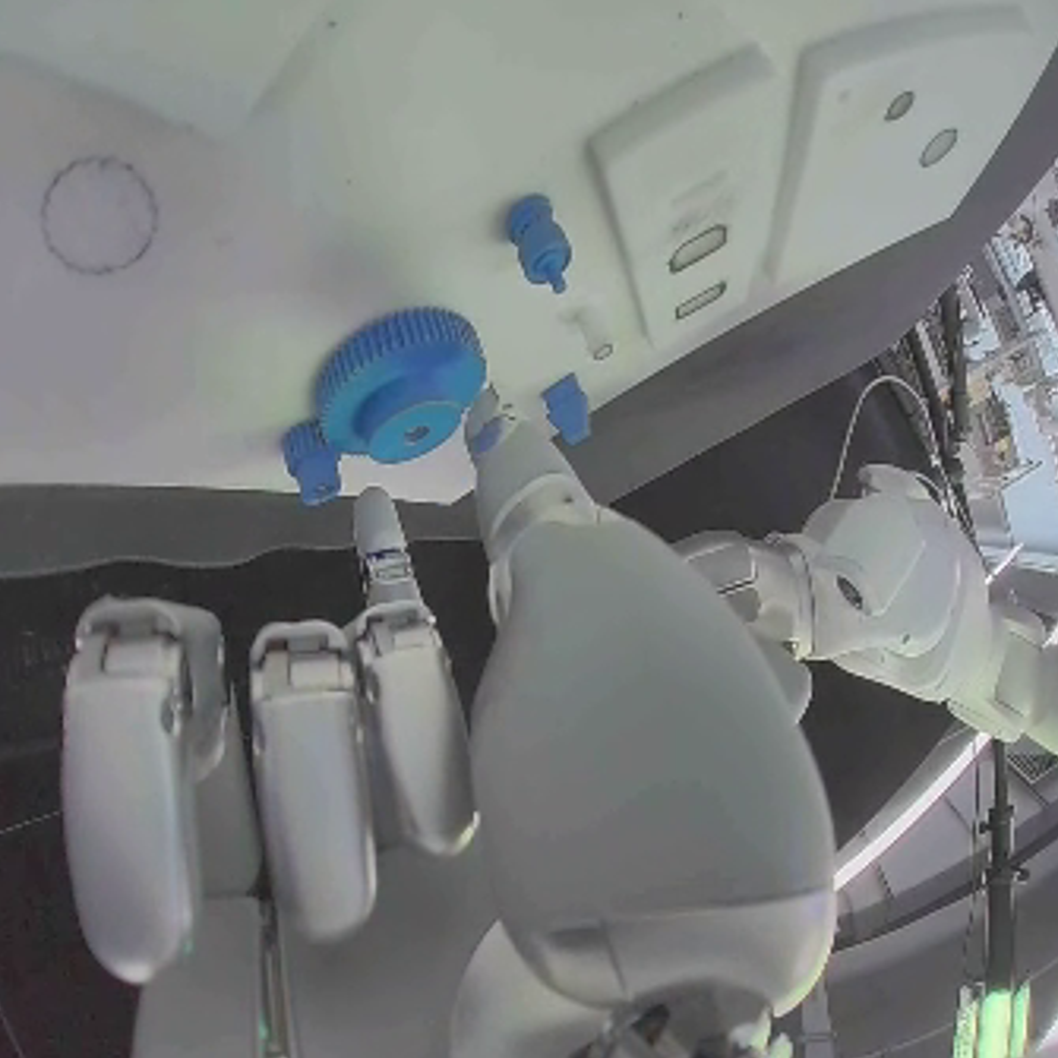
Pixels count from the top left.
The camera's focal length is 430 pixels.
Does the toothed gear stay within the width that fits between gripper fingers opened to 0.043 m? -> No
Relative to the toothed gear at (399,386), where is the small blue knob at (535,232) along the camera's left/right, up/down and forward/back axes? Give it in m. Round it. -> 0.04 right, then 0.02 up, then 0.03 back
